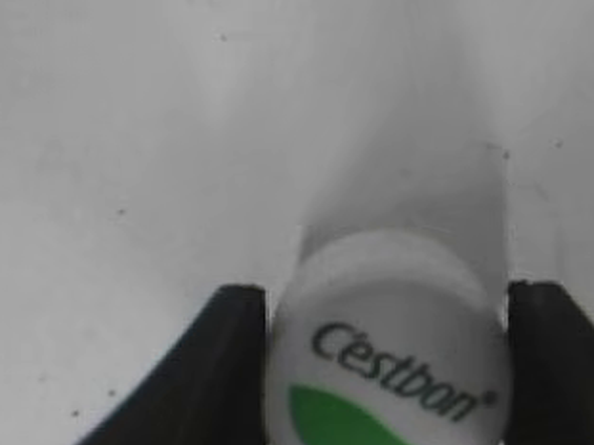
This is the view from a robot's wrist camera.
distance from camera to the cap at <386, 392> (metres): 0.11
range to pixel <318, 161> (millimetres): 117
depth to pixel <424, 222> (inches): 5
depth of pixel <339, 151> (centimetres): 12
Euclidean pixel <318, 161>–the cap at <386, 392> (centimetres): 3
